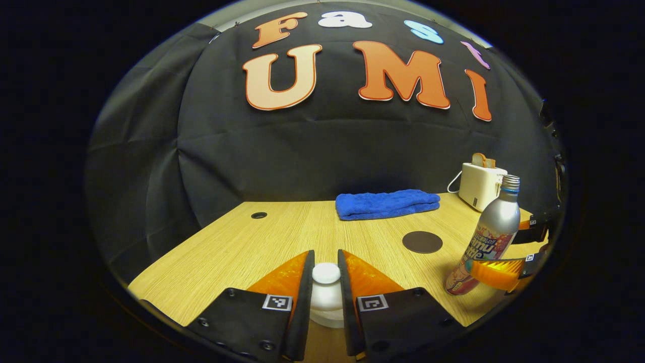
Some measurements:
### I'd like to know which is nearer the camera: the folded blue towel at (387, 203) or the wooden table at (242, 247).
The wooden table.

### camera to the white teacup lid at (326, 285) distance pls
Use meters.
0.096 meters.

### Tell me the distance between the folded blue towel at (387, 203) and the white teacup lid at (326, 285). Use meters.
0.426 meters.

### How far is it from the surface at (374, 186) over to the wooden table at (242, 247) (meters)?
0.490 meters.

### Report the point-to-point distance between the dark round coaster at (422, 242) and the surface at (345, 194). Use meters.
0.356 meters.

